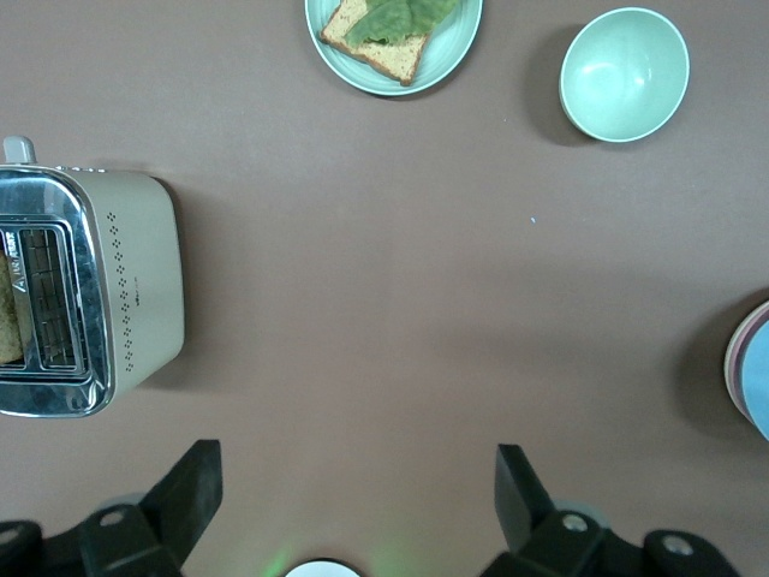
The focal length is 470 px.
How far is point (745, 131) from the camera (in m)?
0.551
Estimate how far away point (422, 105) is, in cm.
56.2
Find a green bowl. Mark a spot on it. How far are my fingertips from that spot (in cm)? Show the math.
Where the fingertips would meet: at (359, 469), depth ~ 16.4 cm
Green bowl: at (626, 65), depth ~ 52.9 cm
Ahead = object depth - fingertip depth = 52.9 - 16.4 = 36.5 cm
Right of the fingertips ~ 28.4 cm
Down from the fingertips ~ -32.4 cm
Distance = sqrt(ahead**2 + right**2 + down**2) = sqrt(36.5**2 + 28.4**2 + (-32.4)**2) = 56.5 cm
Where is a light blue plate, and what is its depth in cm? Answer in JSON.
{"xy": [449, 42], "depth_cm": 53.9}
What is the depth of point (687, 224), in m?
0.575
